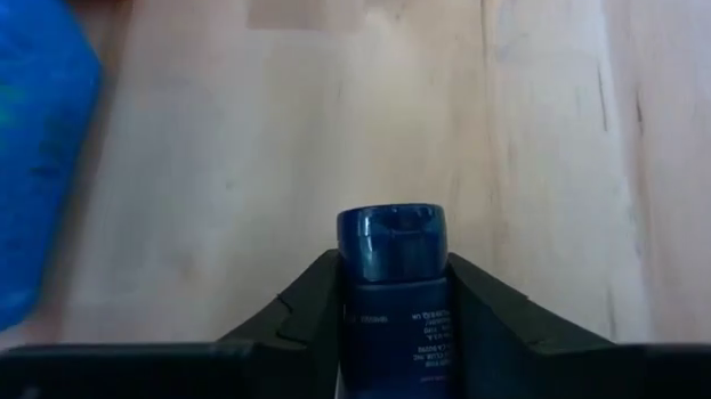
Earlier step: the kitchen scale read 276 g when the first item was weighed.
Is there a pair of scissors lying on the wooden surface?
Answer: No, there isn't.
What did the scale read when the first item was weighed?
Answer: The scale read 276 g.
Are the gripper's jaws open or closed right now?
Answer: The gripper is closed around the item between its jaws.
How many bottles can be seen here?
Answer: There is one bottle in view.
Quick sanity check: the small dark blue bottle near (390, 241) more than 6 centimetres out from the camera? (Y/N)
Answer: Y
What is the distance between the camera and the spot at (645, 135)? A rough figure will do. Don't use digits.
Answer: thirteen centimetres
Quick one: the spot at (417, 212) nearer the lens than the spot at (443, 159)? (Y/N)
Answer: Y
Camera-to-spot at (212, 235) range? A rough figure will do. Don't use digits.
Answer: twelve centimetres
